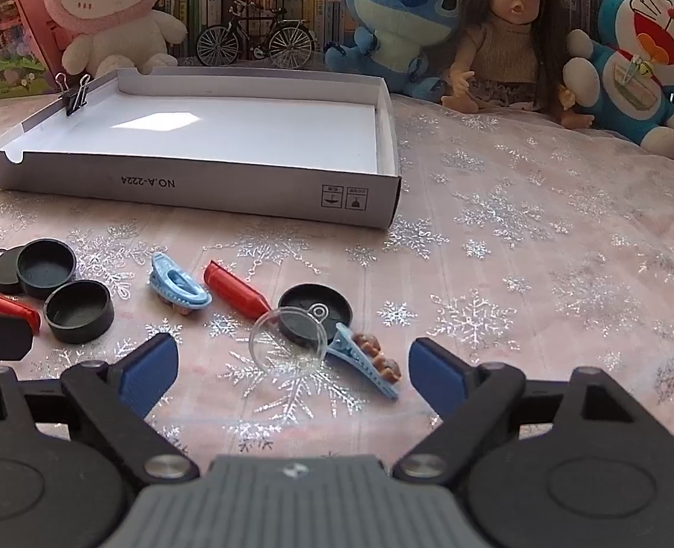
- depth from camera for the spot at [514, 109]
- 48.7 centimeters.
- Depth to the white tray at [197, 184], please.
- 24.7 centimeters.
